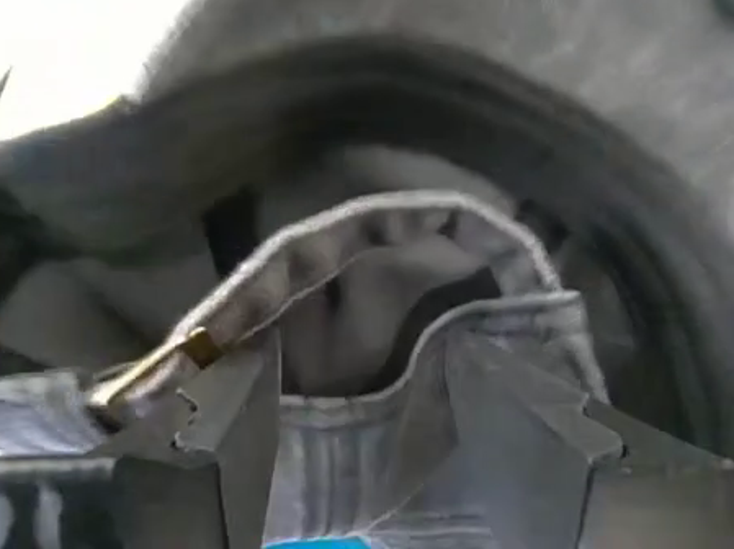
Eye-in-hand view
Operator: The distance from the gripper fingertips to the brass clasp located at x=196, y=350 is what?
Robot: 3.7 centimetres.
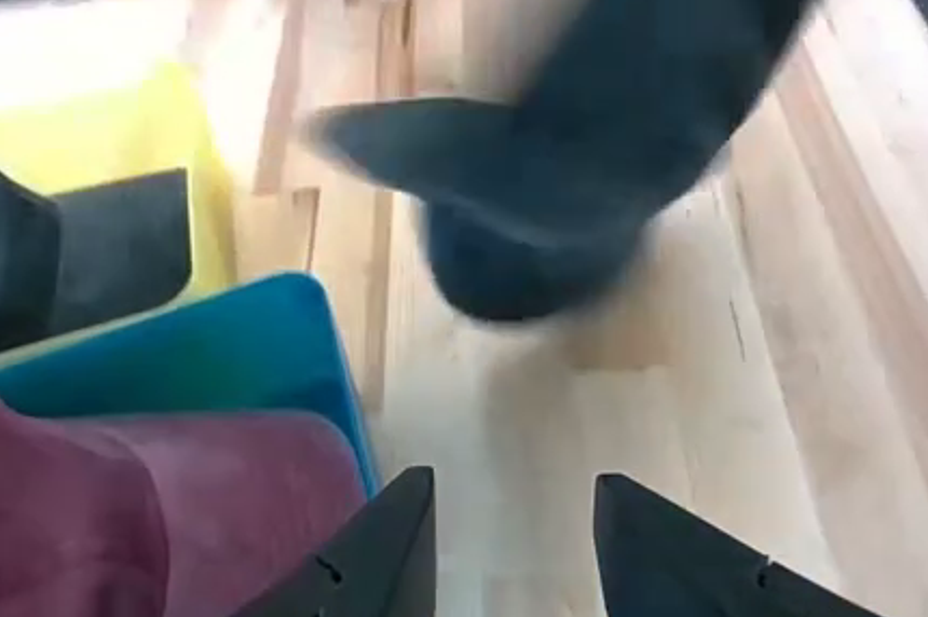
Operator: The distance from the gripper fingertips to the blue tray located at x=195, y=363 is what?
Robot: 23.4 centimetres.
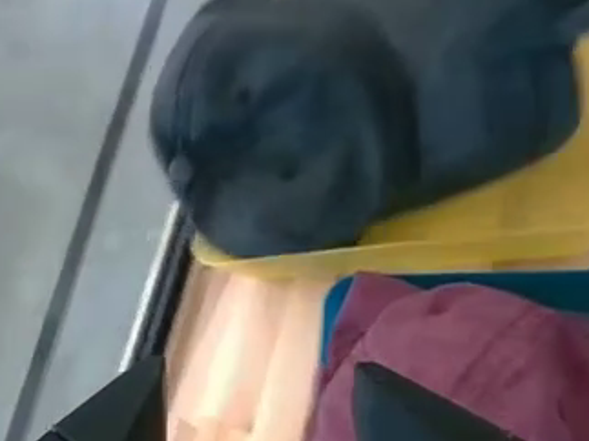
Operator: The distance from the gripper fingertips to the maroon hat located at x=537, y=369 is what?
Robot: 17.3 centimetres.
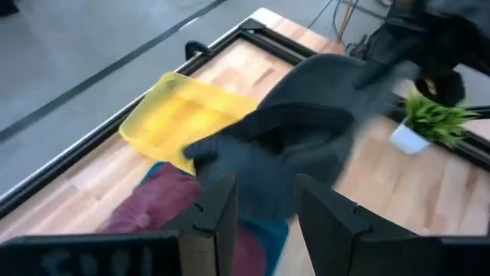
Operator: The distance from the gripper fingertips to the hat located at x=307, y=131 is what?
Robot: 13.6 centimetres.
